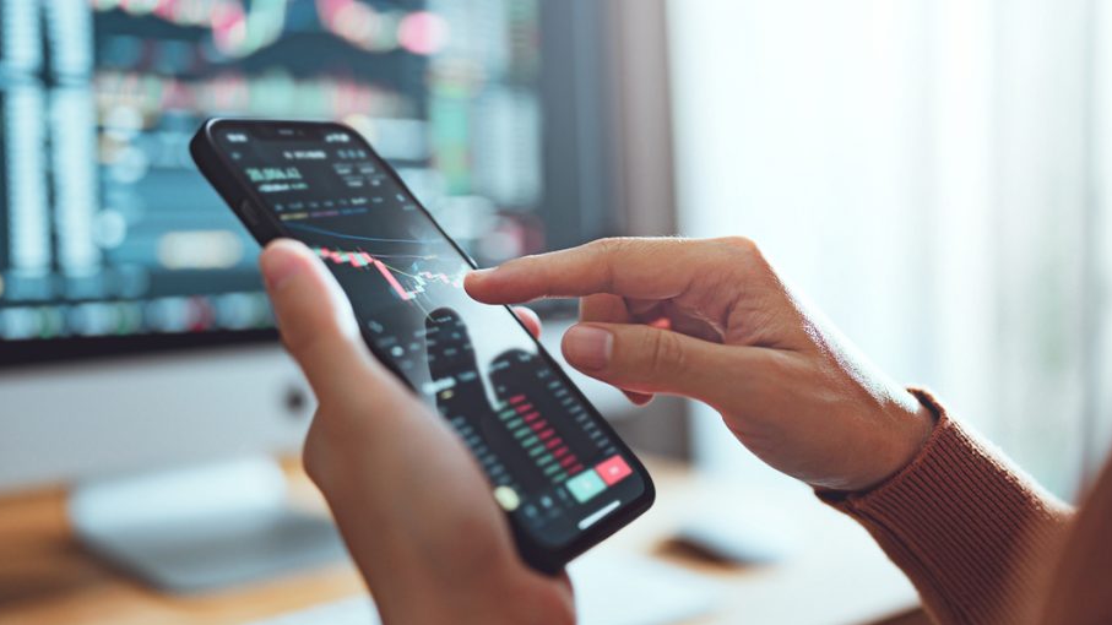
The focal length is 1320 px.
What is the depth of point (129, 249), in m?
0.82
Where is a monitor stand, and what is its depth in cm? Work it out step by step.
Location: (201, 525)
Opposite edges: (68, 515), (338, 537)
Size in the image = sqrt((338 - 68)^2 + (537 - 515)^2) = 271 px
Physical size ≈ 18.5 cm
Depth = focal length * physical size / size in the image = 1320 * 18.5 / 271 = 90.1 cm
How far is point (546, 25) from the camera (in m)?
1.01
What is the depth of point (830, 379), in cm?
59.8
